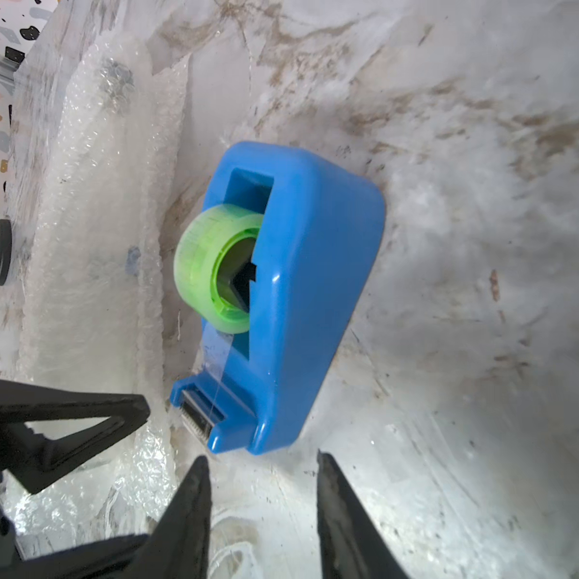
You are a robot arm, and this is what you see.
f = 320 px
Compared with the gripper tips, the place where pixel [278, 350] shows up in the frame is higher.
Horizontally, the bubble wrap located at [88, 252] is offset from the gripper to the left.
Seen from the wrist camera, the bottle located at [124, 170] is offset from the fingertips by 96 mm left.
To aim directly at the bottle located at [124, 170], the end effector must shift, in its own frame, up.
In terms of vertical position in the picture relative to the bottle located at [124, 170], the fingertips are further down.
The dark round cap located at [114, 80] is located 239 mm from the end effector's fingertips.
